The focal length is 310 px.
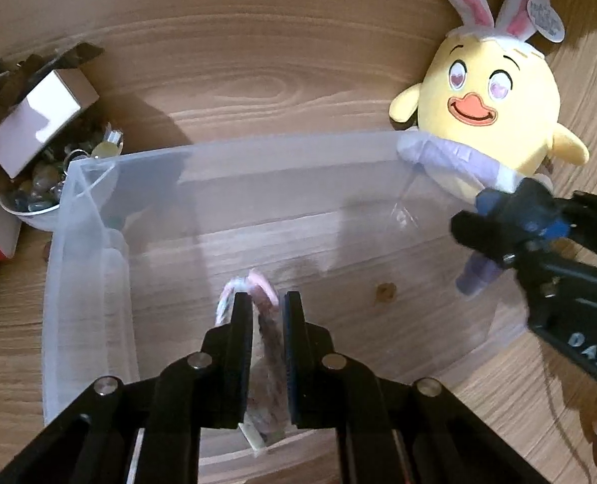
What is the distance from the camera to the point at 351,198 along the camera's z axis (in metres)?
0.252

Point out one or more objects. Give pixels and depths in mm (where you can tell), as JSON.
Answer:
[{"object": "wood-grain desk", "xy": [271, 66], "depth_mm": 241}, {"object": "small cardboard box", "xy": [40, 121], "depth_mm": 128}, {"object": "clear plastic bin", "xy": [80, 221]}]

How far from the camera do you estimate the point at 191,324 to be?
17.4 centimetres

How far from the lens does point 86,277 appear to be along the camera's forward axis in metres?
0.127

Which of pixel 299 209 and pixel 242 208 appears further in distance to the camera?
pixel 299 209

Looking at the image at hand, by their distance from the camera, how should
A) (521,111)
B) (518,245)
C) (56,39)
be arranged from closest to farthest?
(518,245)
(56,39)
(521,111)

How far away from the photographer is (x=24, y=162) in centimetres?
13.4

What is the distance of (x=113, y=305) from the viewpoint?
0.502 feet

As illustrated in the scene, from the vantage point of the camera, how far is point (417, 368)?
0.179 metres

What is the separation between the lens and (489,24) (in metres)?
0.203

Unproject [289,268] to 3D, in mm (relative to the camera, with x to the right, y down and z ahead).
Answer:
(-6, 18, 212)

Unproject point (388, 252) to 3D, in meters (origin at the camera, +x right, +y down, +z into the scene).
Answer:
(0.072, 0.009, 0.237)

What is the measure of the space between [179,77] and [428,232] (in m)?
0.251

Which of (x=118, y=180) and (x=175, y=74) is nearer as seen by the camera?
(x=118, y=180)

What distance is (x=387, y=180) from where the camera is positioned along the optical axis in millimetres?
250

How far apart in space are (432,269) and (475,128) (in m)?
0.127

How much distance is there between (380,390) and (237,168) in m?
0.151

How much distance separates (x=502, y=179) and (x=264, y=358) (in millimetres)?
221
